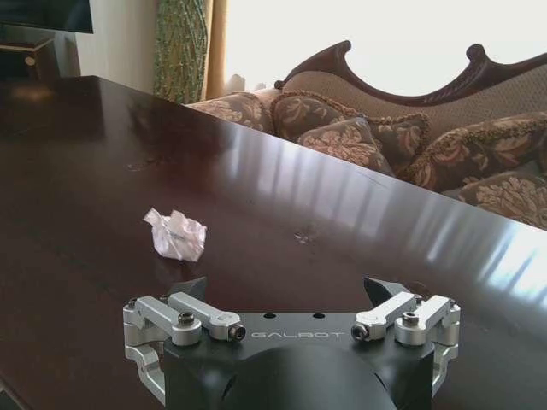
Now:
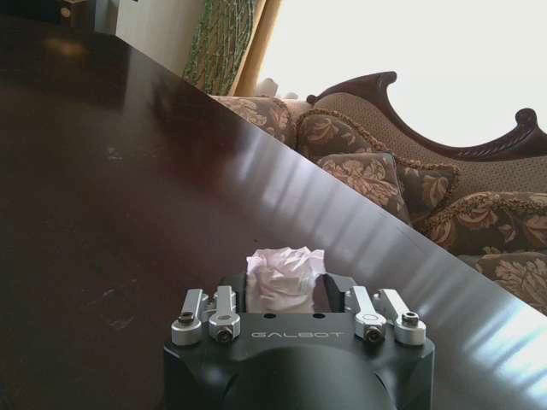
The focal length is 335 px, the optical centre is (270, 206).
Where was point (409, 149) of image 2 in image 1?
[379, 107]
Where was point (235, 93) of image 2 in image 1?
[206, 96]
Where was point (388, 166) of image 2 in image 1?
[362, 128]
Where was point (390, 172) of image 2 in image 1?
[365, 134]
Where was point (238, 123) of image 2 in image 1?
[216, 124]
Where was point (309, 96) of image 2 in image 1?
[277, 82]
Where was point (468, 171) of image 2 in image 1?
[436, 114]
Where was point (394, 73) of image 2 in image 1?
[348, 42]
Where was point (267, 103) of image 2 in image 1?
[239, 99]
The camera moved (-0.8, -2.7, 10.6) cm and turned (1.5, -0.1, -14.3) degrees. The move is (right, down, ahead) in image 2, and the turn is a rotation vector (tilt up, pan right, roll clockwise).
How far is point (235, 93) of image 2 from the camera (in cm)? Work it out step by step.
Same point in image 1: (206, 96)
Lens distortion: small
With the camera's turn undone = (206, 96) rotated by (-1.5, 0.1, 14.3) degrees = (235, 93)
Disparity in x = 235 - 235 = 0 px, too small to triangulate
Depth ≈ 263.1 cm
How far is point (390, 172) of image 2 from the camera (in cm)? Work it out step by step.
Same point in image 1: (365, 134)
Lens distortion: small
With the camera's turn undone = (365, 134) rotated by (-1.5, 0.1, 14.3) degrees = (379, 169)
Disparity in x = 379 - 390 = -11 px
Pixels from centre = 379 - 270 = 109 px
Depth = (focal length × move right - pixels from centre × move ahead) / disparity = (335 × (-0.8) - 109 × 10.6) / (-11) = (-268 - 1155.4) / (-11) = -1423.4 / (-11) = 129.4 cm
